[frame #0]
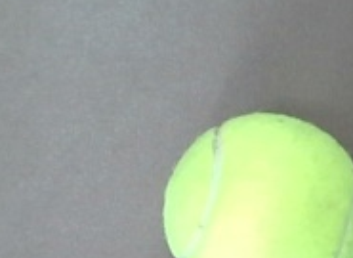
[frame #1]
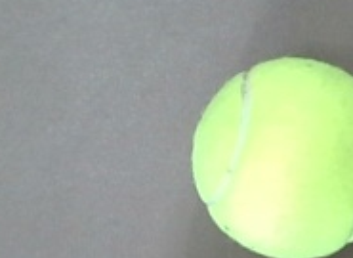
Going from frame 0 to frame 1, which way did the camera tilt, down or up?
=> down
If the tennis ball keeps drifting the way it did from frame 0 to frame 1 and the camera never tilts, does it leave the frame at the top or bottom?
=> top
